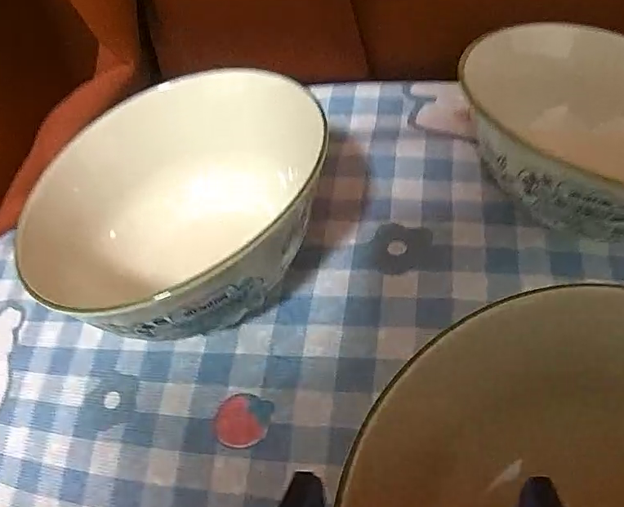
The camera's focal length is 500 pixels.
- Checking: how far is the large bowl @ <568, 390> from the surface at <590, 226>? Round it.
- They're about 7cm apart.
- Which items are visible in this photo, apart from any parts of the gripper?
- Three bowls, a patterned cloth and an orange-brown background surface are visible.
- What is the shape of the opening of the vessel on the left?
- Round, appearing oval at this angle
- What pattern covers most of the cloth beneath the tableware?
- The cloth has a blue and white checked pattern.
